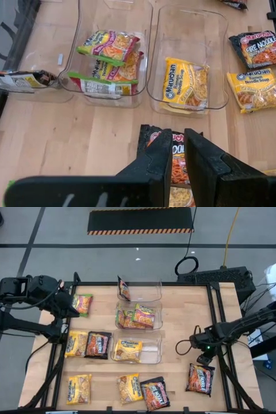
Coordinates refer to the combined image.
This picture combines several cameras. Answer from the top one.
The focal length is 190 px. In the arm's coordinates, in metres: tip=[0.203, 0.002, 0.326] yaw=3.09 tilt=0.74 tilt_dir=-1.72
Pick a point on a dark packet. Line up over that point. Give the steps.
Dark packet: at (177, 155)
Spot straight below the gripper: (155, 170)
Error right in the image ≈ 0.046 m
Error up in the image ≈ 0.029 m
Image right, in the arm's axes = (cos(yaw), sin(yaw)) = (cos(3.09), sin(3.09)) = (-0.999, 0.052)
Image up, in the arm's axes = (-sin(yaw), cos(yaw)) = (-0.052, -0.999)
Move = error right · image right + error up · image up = 0.046 · (-0.999, 0.052) + 0.029 · (-0.052, -0.999) = (-0.047, -0.027) m
Goal = tip + move = (0.203, 0.002) + (-0.047, -0.027) = (0.156, -0.025) m
Distance to move = √((-0.047)² + (-0.027)²) = 0.054 m
Lined up already (within 0.02 m)? 0.054 ≥ 0.02, so no
